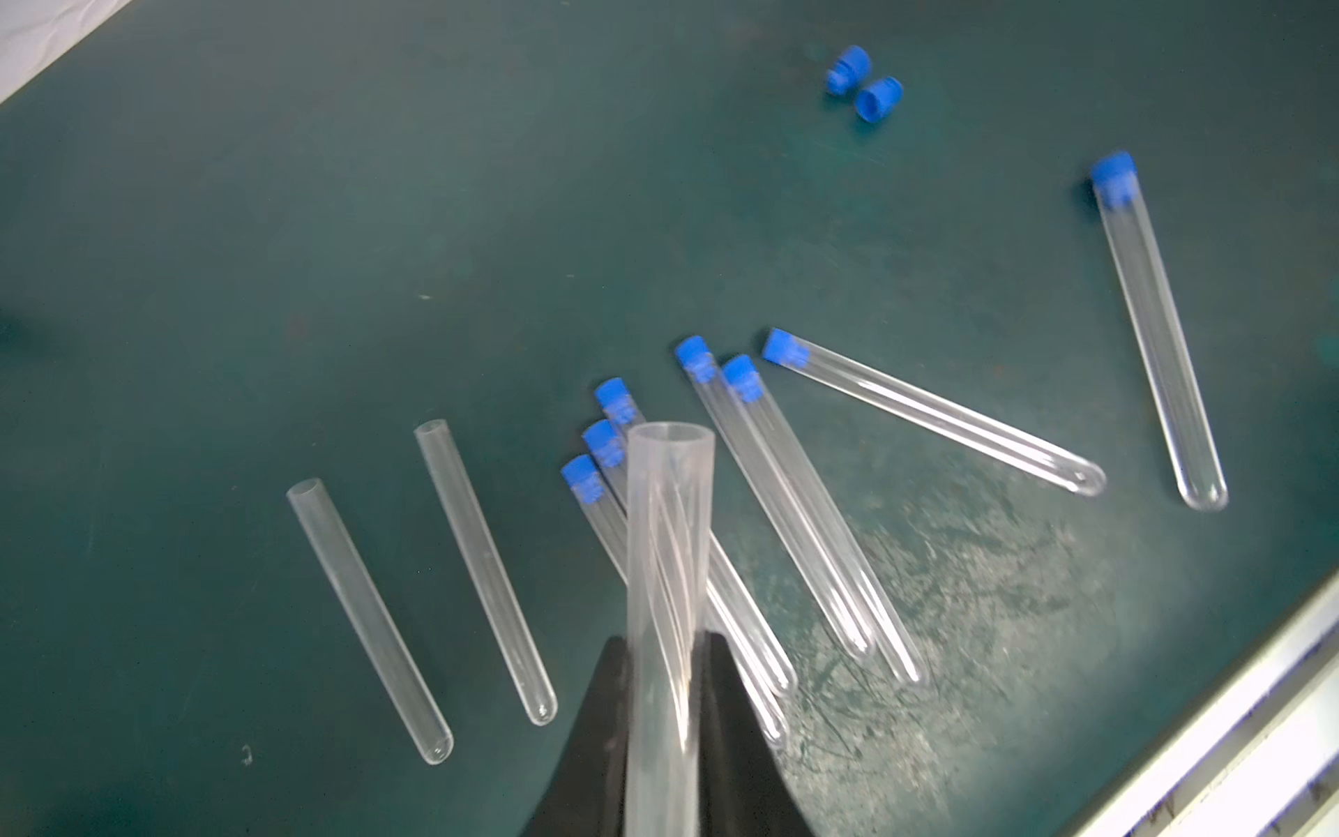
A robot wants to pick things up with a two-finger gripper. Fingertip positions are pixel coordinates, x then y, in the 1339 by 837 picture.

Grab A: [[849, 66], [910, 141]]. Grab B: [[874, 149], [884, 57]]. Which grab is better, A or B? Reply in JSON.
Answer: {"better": "B", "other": "blocked"}

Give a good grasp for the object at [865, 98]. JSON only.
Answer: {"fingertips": [[841, 114], [918, 90]]}

